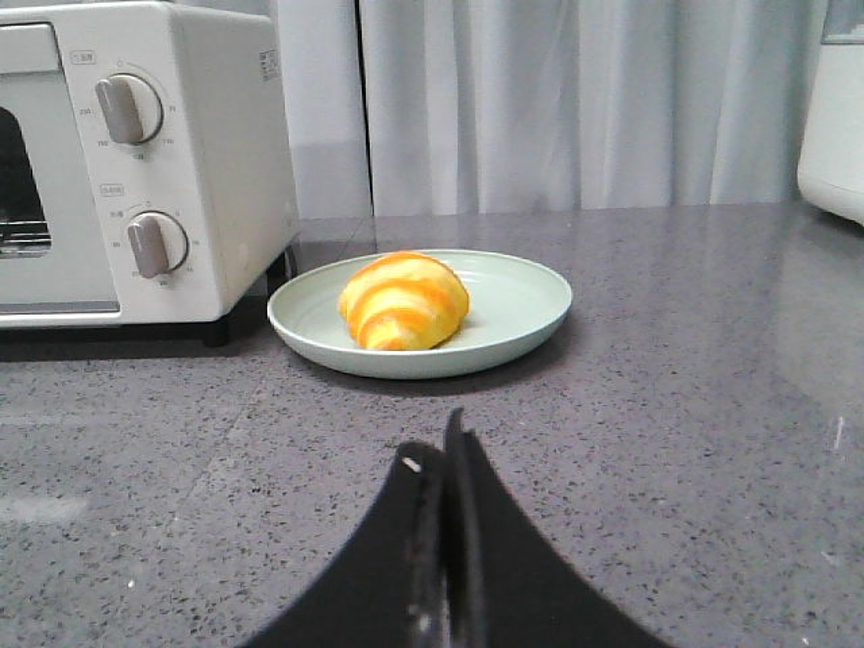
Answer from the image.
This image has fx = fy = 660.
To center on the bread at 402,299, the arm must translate left.
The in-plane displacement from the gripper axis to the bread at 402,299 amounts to 2 cm left and 6 cm down.
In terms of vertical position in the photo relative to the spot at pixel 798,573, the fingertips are further up.
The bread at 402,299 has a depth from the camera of 39 cm.
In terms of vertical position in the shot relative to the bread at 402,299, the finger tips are further down.
